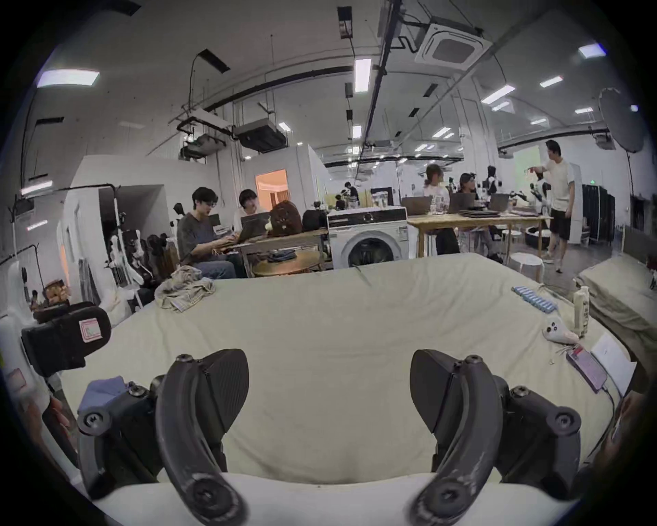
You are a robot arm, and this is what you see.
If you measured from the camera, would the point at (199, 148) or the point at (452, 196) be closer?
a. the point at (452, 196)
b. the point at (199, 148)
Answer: a.
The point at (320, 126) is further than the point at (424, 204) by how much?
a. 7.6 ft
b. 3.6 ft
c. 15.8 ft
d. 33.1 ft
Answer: c.
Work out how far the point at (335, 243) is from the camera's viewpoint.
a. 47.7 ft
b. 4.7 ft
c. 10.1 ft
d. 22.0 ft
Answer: b.
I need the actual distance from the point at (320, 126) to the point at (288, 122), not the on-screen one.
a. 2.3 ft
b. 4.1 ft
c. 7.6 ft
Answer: b.
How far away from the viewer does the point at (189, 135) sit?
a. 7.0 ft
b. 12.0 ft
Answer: b.
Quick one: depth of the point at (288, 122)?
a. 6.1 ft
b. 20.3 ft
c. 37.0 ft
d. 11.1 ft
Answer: b.
